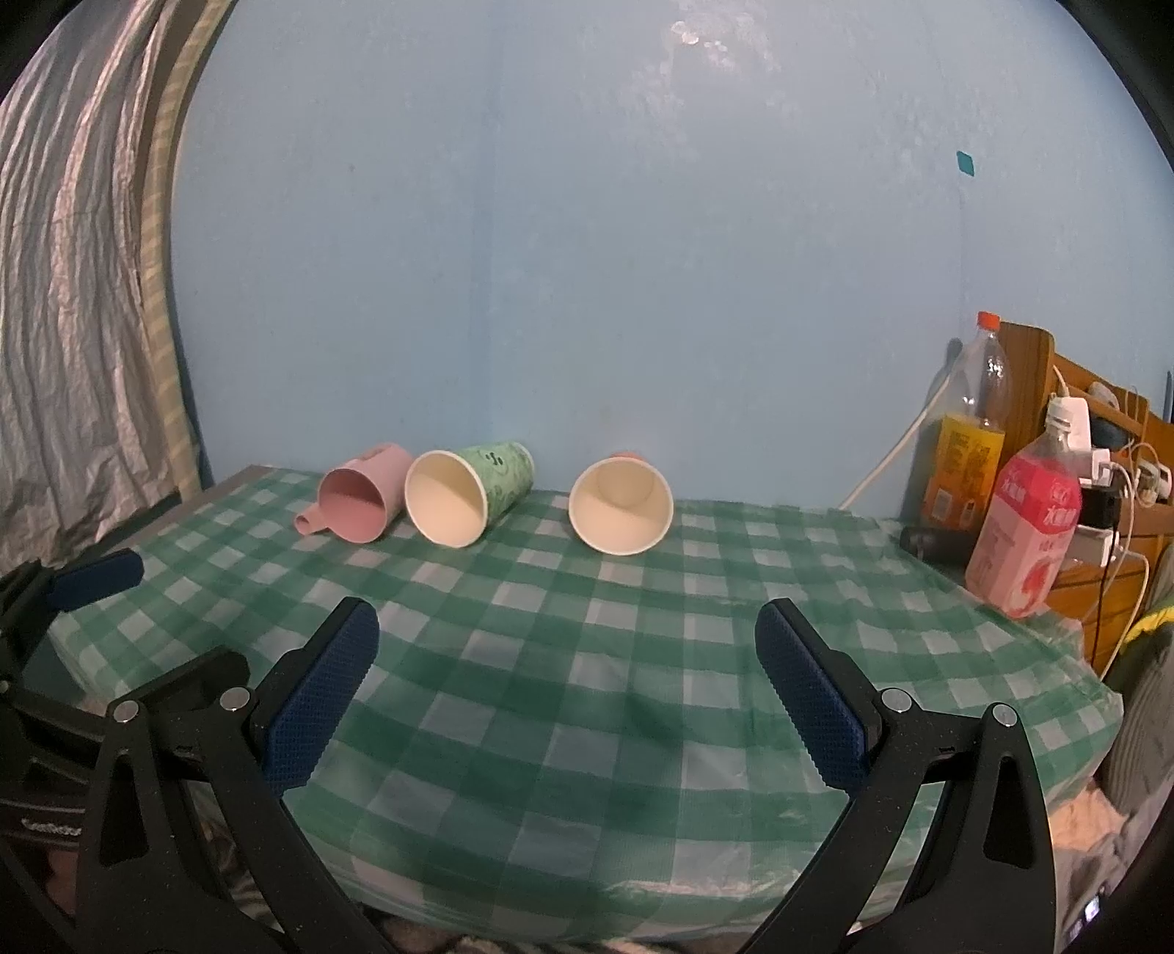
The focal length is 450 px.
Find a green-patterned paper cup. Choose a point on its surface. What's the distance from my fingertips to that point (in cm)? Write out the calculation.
Where the fingertips would meet: at (574, 602), depth: about 12.9 cm
Green-patterned paper cup: at (454, 494), depth: about 41.8 cm
Ahead = object depth - fingertip depth = 41.8 - 12.9 = 28.9 cm
Right of the fingertips: about -11.0 cm
Down from the fingertips: about -2.1 cm
Straight-line distance = sqrt(ahead^2 + right^2 + down^2) = sqrt(28.9^2 + (-11.0)^2 + (-2.1)^2) = 31.0 cm
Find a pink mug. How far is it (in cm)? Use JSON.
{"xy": [360, 494], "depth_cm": 43.5}
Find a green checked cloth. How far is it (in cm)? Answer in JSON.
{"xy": [569, 746], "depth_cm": 20.5}
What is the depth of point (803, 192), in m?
0.352
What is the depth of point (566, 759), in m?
0.197
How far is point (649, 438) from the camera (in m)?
0.473
